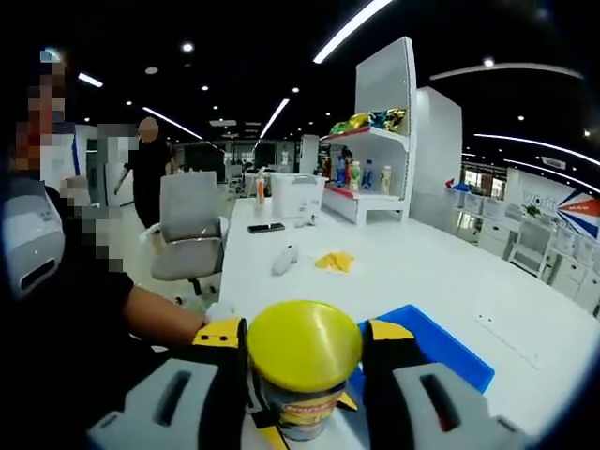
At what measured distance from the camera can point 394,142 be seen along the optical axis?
1026mm

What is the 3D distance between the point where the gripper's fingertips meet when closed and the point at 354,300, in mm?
366

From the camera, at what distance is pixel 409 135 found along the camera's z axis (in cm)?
100.4

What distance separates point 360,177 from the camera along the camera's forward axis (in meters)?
1.401

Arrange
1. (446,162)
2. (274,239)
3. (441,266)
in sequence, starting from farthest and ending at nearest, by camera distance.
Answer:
(446,162) > (274,239) > (441,266)

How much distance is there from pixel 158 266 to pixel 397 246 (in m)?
1.329

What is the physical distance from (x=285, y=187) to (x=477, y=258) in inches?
41.31

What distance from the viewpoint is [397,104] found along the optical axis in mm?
1036

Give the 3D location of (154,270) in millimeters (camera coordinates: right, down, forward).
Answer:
(-931, 270, 889)

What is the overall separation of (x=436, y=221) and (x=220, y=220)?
2.371m

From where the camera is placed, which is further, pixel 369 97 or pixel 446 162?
pixel 446 162

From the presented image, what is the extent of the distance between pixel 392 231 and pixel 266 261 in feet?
2.258

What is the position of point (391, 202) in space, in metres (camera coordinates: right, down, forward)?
(0.480, -0.138, 1.093)

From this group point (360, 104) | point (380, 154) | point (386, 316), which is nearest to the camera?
point (386, 316)

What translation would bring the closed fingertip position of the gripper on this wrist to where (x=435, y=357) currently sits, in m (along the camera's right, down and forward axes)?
(0.213, 0.182, 0.113)

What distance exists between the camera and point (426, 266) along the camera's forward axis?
2.028 feet

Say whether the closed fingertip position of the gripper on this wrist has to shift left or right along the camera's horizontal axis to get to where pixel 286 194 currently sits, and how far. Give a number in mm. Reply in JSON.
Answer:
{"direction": "left", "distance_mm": 140}

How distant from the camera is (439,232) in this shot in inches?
40.10

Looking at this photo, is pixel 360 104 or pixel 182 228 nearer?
pixel 182 228

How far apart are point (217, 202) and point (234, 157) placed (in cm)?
512.7

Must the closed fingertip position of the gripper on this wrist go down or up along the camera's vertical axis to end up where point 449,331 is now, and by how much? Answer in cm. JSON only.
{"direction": "down", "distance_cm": 18.4}

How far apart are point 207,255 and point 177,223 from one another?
409 mm

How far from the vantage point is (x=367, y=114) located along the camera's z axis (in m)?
1.010

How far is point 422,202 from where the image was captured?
2.049 m

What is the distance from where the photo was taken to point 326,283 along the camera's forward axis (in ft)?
1.718

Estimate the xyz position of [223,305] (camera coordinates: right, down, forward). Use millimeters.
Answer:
(-103, 95, 206)

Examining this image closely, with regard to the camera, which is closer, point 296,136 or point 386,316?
point 386,316
